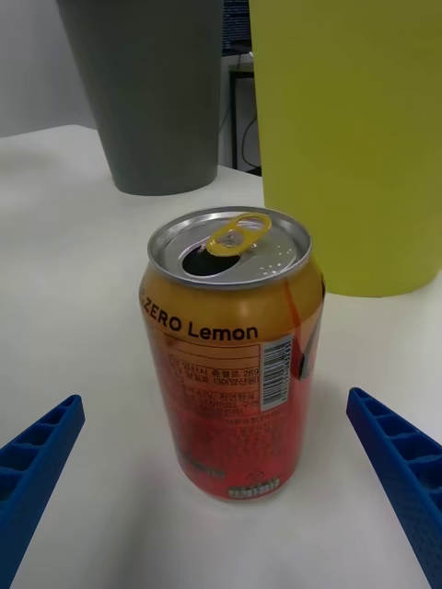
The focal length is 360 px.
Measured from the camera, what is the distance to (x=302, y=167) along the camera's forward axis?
0.256 metres

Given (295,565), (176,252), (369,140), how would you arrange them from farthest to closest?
1. (369,140)
2. (295,565)
3. (176,252)

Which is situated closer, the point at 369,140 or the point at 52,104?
the point at 369,140

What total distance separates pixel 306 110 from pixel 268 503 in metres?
0.229

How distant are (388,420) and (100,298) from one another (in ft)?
0.838

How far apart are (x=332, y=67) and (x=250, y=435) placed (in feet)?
0.668

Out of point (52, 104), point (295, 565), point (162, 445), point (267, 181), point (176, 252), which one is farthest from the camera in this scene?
point (52, 104)

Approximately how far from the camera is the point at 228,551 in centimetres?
15.6

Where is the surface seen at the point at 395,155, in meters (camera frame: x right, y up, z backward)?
(0.110, 0.087, -0.220)

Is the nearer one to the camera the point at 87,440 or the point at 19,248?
the point at 87,440

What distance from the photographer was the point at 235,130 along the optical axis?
2.190 m

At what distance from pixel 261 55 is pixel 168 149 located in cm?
24.9

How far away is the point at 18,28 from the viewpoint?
116.0cm

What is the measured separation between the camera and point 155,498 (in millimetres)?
175

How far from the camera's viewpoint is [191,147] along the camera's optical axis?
48.1cm

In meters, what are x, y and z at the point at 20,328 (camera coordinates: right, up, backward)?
(-0.156, -0.024, -0.285)

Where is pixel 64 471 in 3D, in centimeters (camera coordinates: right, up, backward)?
(-7.9, -9.1, -18.7)

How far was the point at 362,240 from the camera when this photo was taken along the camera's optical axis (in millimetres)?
265

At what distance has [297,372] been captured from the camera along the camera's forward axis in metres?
0.126

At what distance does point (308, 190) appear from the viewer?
0.263 m

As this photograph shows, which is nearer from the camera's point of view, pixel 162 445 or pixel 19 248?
pixel 162 445

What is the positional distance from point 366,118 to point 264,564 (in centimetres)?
23.8

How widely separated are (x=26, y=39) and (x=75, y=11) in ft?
3.560
